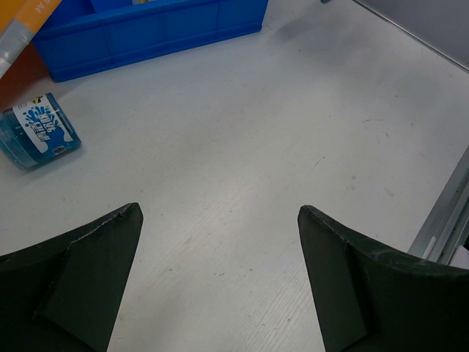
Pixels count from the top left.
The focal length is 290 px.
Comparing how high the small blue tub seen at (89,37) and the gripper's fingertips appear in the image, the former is higher.
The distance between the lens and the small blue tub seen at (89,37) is 13.9 inches.
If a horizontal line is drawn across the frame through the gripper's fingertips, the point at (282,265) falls below it.
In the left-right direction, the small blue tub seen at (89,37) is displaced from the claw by 6.7 inches to the left.
